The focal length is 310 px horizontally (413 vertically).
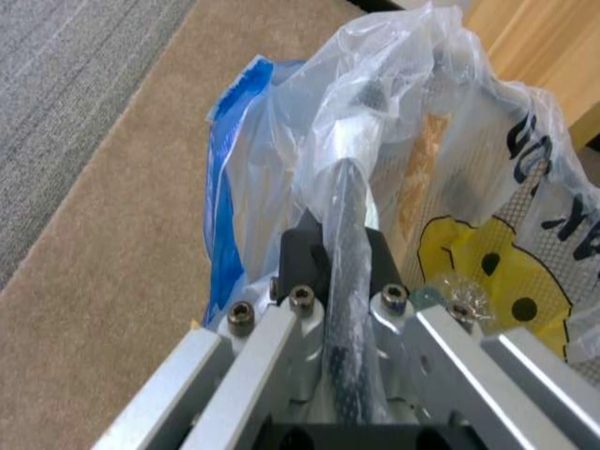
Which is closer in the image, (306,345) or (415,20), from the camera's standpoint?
(306,345)

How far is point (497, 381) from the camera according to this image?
6.6 cm

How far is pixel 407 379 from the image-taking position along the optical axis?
9.0 cm

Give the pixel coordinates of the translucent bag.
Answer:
(388, 143)

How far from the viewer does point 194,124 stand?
0.592 metres

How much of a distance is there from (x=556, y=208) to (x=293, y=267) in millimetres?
183

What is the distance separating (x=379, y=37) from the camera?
0.136 m

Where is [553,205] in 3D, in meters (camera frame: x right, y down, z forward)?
(0.161, -0.009, 0.187)

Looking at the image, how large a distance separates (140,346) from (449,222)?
417mm

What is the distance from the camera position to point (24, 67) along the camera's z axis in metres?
0.533

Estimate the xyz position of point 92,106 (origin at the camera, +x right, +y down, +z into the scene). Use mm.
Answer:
(-370, -161, 546)

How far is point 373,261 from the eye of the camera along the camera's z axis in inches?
4.21

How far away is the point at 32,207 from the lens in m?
0.457

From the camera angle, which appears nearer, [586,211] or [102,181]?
[586,211]

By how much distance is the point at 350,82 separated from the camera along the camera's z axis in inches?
4.89

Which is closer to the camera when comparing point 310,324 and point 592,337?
point 310,324

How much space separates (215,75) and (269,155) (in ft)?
1.836

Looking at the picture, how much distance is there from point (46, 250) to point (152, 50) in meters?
0.355
